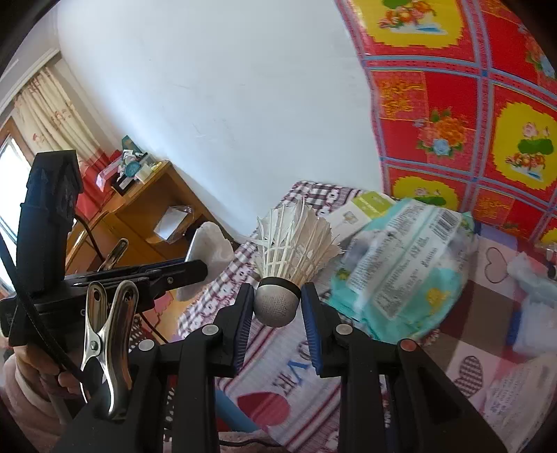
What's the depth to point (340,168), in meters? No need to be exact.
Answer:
0.35
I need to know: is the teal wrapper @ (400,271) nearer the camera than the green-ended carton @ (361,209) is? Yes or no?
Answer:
yes
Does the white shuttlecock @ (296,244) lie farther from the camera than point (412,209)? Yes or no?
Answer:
no
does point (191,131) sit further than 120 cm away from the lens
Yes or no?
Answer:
no
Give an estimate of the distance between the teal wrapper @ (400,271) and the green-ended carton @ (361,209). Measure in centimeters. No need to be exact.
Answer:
11
